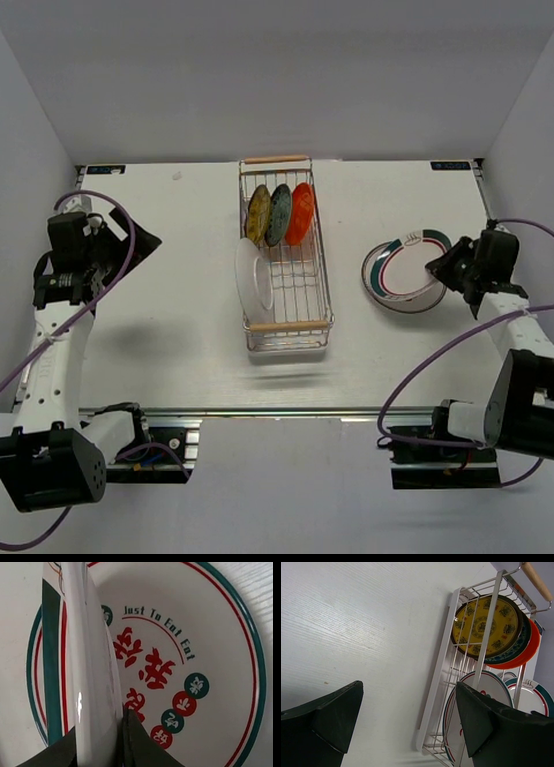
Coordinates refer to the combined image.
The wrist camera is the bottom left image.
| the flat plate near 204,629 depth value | 8.6 inches |
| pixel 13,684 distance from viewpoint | 12.7 inches |
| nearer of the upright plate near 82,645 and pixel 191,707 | The upright plate near 82,645 |
